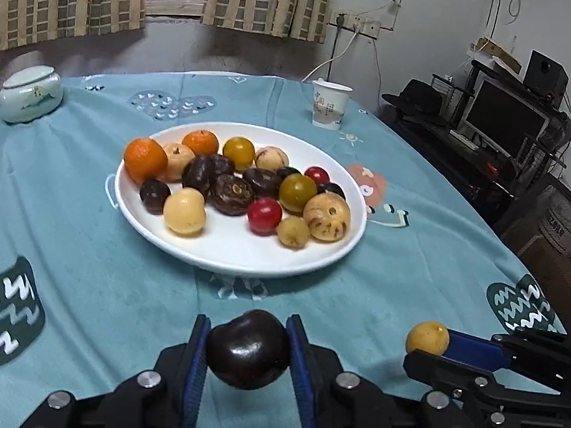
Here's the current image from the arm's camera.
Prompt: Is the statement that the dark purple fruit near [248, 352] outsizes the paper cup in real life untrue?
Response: Yes

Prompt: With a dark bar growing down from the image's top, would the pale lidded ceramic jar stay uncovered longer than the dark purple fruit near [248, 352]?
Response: No

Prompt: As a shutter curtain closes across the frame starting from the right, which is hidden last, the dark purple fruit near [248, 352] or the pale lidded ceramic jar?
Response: The pale lidded ceramic jar

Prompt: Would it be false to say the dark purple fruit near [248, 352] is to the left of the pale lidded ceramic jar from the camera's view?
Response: Yes

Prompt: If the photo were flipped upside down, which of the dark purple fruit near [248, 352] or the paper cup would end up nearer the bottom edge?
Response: The paper cup

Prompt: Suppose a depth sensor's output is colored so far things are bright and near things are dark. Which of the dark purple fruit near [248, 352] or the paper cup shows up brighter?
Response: The paper cup

